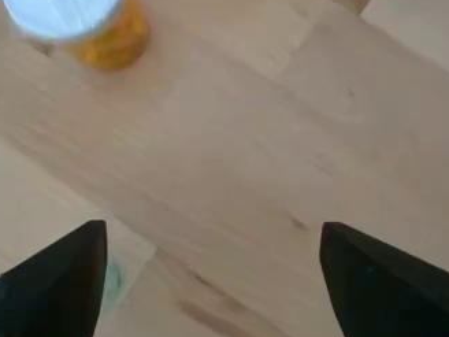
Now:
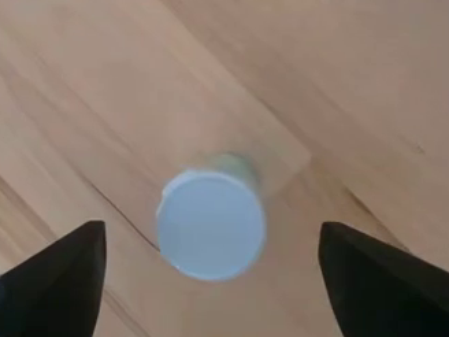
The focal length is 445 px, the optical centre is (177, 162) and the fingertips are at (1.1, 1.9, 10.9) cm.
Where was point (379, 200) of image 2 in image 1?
[213, 272]
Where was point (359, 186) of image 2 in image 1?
[199, 266]
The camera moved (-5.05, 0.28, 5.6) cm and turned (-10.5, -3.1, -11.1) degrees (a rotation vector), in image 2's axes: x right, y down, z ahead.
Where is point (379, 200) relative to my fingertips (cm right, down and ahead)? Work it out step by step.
Same point in image 1: (213, 272)
Lens distortion: small
Corrected for the turn = (213, 272) rotated by (10.5, 3.1, 11.1) degrees = (222, 196)
Disparity in x = 222 - 379 = -157 px
Pixels from centre = 222 - 177 = 45 px
Depth = (focal length * move right - pixels from centre * move ahead) / disparity = (445 * (-5.05) - 45 * 5.6) / (-157) = (-2247.25 - 252) / (-157) = -2499.25 / (-157) = 15.9 cm
Right of the camera = (x - centre x) * depth / focal length = (379 - 177) * 15.9 / 445 = 7.2 cm
Down from the camera = (y - centre y) * depth / focal length = (200 - 162) * 15.9 / 445 = 1.4 cm
Offset = (right, down, depth) - fingertips = (7.2, 1.4, 15.9) - (1.1, 1.9, 10.9) = (6.1, -0.5, 5.0) cm
Would closing now pinch that exact spot? no
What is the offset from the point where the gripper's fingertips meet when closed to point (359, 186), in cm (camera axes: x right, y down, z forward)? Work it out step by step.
Same point in image 1: (199, 266)
Lens distortion: small
Corrected for the turn = (199, 266) rotated by (10.5, 3.1, 11.1) degrees = (210, 188)
Disparity in x = 210 - 359 = -149 px
Pixels from centre = 210 - 177 = 33 px
Depth = (focal length * move right - pixels from centre * move ahead) / disparity = (445 * (-5.05) - 33 * 5.6) / (-149) = (-2247.25 - 184.8) / (-149) = -2432.05 / (-149) = 16.3 cm
Right of the camera = (x - centre x) * depth / focal length = (359 - 177) * 16.3 / 445 = 6.7 cm
Down from the camera = (y - centre y) * depth / focal length = (186 - 162) * 16.3 / 445 = 0.9 cm
Offset = (right, down, depth) - fingertips = (6.7, 0.9, 16.3) - (1.1, 1.9, 10.9) = (5.6, -1.0, 5.4) cm
Would closing now pinch that exact spot? no
